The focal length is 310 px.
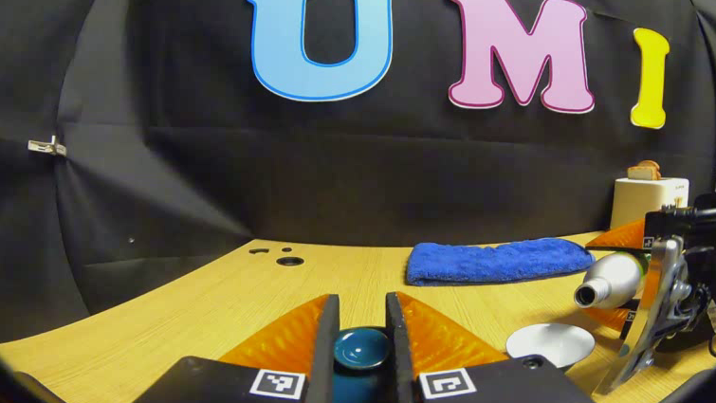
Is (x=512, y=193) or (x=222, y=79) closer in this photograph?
(x=222, y=79)

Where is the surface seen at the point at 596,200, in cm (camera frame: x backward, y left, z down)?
(-60.8, -60.9, 2.7)

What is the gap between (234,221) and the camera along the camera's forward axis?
68.8 centimetres

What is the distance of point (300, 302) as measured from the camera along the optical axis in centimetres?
42.0

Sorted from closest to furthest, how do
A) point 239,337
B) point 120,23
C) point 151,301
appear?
point 239,337 < point 151,301 < point 120,23

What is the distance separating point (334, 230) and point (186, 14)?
690mm

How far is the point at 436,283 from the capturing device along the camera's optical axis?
0.49 metres

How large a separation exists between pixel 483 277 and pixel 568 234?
1.231 ft

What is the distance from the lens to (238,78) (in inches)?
21.65

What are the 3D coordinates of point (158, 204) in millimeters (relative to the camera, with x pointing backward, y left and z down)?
(-608, 468, 26)

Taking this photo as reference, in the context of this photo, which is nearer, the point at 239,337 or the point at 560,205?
the point at 239,337

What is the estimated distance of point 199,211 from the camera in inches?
26.39

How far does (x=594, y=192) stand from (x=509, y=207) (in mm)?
256

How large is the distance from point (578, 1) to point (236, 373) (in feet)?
2.99

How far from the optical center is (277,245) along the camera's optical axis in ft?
2.31

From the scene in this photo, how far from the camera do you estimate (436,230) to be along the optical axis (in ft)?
2.17

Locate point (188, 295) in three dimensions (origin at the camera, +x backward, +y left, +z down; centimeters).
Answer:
(-38.5, 24.9, 16.9)

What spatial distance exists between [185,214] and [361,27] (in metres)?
0.63

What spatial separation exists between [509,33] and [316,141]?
493mm

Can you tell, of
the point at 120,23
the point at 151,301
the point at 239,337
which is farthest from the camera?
the point at 120,23

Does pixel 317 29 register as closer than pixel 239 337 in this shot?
No

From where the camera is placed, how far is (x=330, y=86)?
54.7 cm

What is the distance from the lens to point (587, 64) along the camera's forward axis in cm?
48.5
